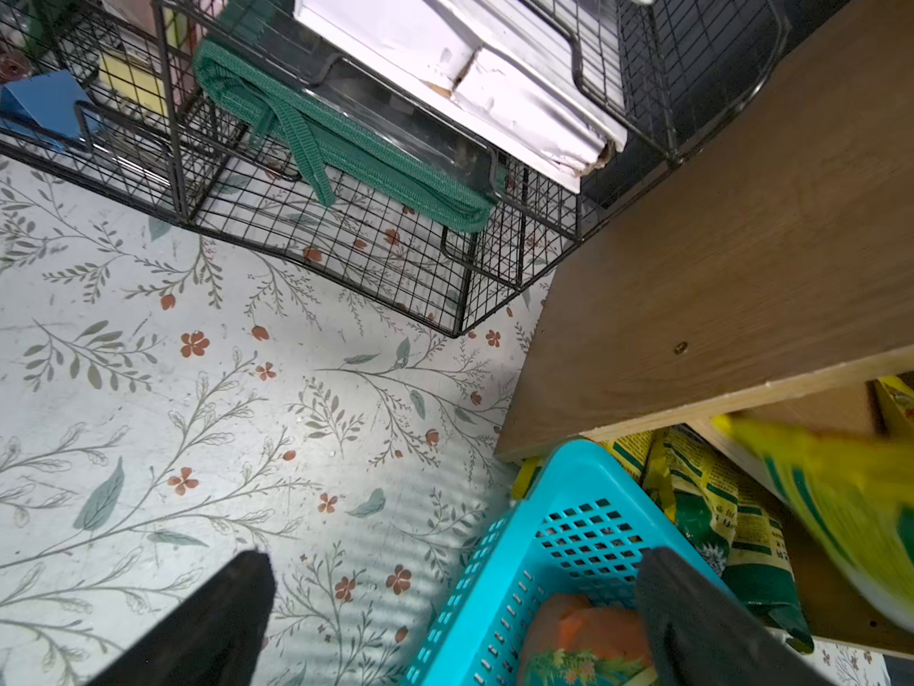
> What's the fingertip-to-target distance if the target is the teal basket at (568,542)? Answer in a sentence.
The teal basket is located 0.223 m from the end effector's fingertips.
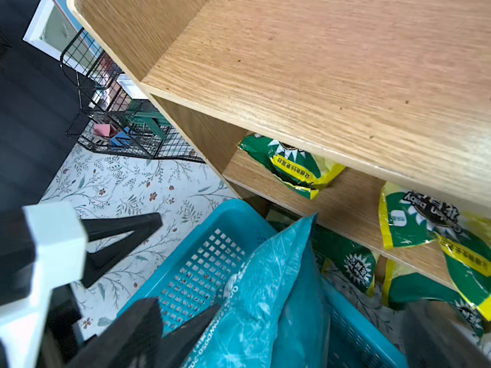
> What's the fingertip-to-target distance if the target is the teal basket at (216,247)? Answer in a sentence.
The teal basket is located 0.352 m from the end effector's fingertips.
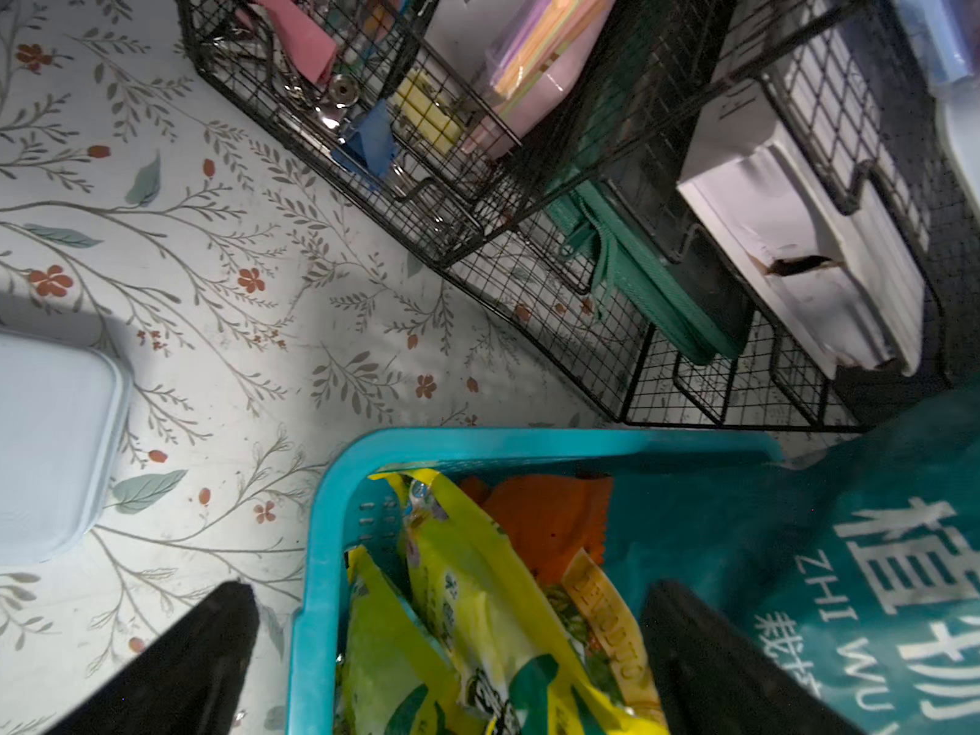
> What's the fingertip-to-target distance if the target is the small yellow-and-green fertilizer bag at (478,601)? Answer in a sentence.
The small yellow-and-green fertilizer bag at (478,601) is located 0.074 m from the end effector's fingertips.
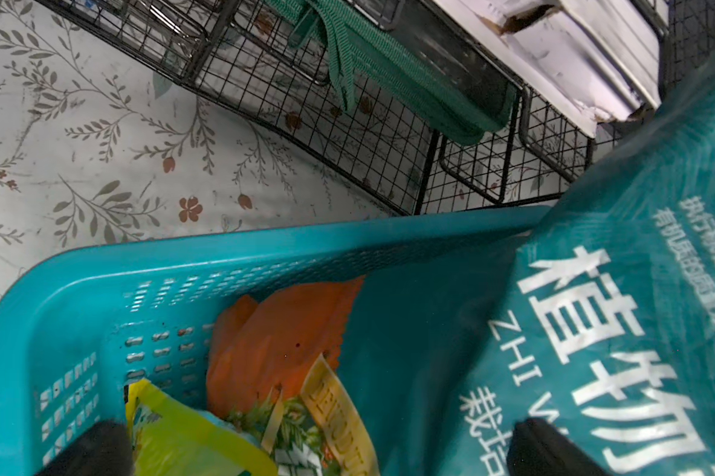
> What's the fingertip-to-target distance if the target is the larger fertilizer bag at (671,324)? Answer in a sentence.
The larger fertilizer bag is located 0.105 m from the end effector's fingertips.
